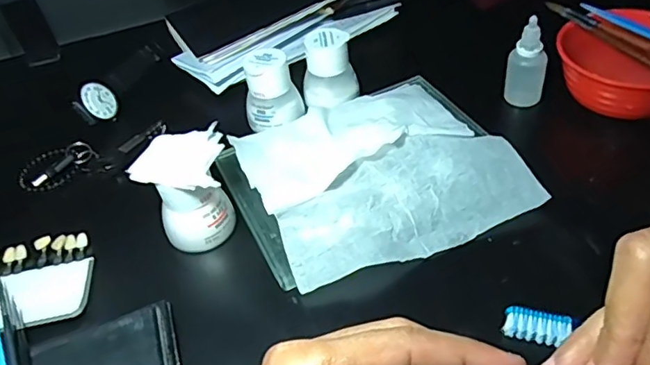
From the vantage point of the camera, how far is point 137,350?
1.038ft

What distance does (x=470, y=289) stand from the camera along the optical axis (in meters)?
0.346

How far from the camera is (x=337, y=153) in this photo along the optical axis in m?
0.410

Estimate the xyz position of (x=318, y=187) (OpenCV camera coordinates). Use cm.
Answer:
(-0.5, 0.3, 38.9)

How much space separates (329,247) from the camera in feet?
1.193

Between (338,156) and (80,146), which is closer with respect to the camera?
(338,156)

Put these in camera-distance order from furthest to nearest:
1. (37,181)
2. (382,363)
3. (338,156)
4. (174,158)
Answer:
(37,181) → (338,156) → (174,158) → (382,363)

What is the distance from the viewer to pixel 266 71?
1.437 ft

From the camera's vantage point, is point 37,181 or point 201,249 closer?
point 201,249

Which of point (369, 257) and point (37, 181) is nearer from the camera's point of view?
point (369, 257)

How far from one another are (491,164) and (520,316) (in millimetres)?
116

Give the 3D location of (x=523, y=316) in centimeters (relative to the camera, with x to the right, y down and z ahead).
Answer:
(11.5, 7.7, 31.8)

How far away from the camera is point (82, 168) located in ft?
1.521

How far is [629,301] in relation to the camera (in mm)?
191

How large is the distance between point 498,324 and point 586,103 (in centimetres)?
21.0

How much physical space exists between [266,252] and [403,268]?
94 mm

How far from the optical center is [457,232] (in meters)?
0.375

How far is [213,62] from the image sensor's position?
0.512 meters

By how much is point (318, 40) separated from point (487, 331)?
0.884 ft

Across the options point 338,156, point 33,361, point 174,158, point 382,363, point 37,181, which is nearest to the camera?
point 382,363

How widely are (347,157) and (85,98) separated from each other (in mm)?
252

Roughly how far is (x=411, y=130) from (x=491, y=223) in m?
0.093

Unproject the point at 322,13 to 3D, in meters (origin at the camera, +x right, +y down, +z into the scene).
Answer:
(-0.002, -0.169, 0.548)
